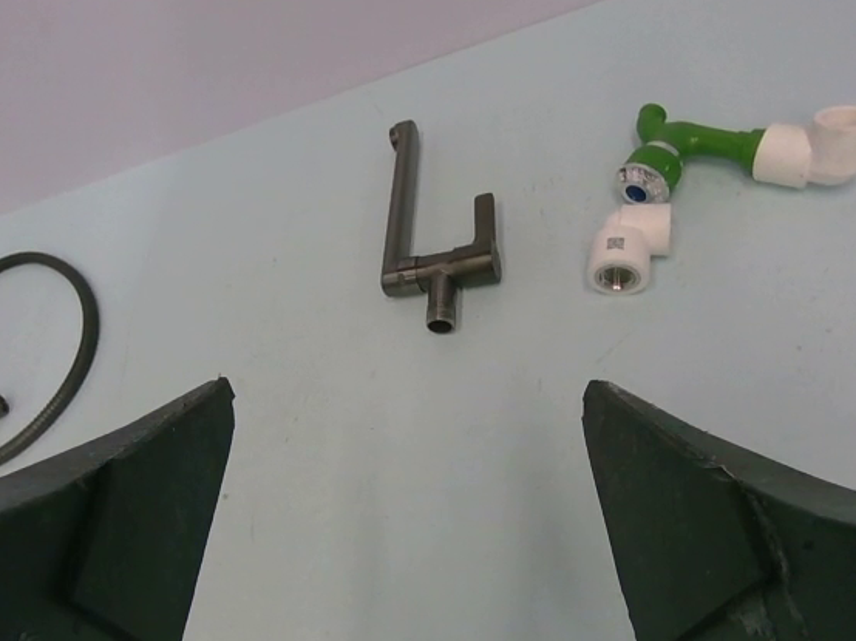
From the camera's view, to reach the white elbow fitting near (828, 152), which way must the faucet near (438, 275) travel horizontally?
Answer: right
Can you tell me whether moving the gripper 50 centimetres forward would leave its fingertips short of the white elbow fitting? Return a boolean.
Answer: False
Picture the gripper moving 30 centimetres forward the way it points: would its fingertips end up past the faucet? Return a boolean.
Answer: True
